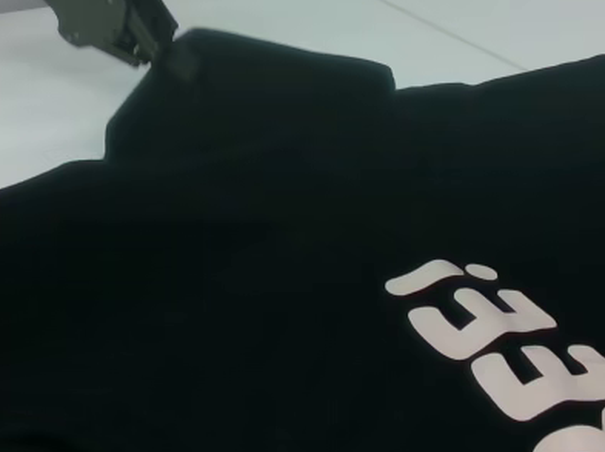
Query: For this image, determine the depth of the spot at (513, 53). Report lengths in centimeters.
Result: I'd say 65.1 centimeters.
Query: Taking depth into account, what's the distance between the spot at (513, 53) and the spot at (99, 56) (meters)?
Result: My estimate is 0.291 meters.
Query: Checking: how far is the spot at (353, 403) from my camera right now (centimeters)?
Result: Looks like 33.6 centimeters.
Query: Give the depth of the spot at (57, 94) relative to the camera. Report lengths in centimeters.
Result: 59.6 centimeters or so.
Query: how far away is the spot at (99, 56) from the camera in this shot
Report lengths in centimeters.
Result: It's 65.8 centimeters away.
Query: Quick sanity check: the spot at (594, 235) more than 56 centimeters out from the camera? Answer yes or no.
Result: No
